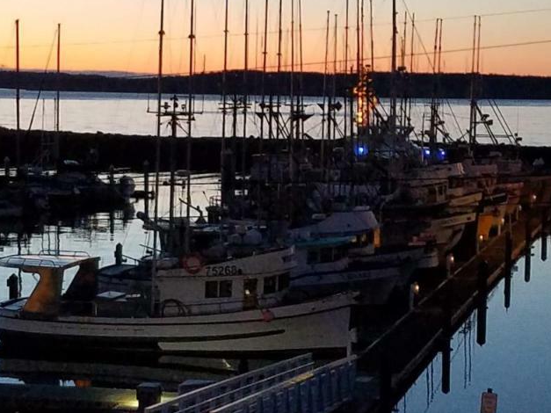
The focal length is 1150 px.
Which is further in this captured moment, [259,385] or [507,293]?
[507,293]

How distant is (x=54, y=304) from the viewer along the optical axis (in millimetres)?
35782

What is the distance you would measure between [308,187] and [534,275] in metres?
12.8

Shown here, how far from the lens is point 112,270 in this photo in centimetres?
4156

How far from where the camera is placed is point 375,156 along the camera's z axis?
65.6 metres

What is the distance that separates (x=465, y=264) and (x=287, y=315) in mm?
19669

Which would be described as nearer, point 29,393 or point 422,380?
point 29,393

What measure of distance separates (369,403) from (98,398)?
6.16 metres

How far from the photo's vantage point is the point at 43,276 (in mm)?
35939

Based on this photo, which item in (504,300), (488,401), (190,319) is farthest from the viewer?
(504,300)

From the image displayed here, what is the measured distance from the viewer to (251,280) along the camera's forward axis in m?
34.7

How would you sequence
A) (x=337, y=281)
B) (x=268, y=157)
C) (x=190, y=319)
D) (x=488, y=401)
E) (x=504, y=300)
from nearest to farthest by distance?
(x=488, y=401)
(x=190, y=319)
(x=337, y=281)
(x=504, y=300)
(x=268, y=157)

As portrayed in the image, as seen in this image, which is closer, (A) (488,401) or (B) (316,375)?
(A) (488,401)

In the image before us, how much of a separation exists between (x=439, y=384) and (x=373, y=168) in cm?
3027

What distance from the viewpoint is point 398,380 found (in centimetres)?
3000

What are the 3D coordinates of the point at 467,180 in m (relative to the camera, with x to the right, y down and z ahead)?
(11.28, -1.53, 67.31)

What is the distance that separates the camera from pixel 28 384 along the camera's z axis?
30910 mm

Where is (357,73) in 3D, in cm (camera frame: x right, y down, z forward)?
(543, -884, 7637)

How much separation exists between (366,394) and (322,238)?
16.9 metres

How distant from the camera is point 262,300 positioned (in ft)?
114

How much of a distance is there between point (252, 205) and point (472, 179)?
61.9 feet

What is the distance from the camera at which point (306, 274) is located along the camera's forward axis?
40632mm

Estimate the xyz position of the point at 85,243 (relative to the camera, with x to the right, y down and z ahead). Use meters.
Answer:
(-10.51, 2.08, 64.52)
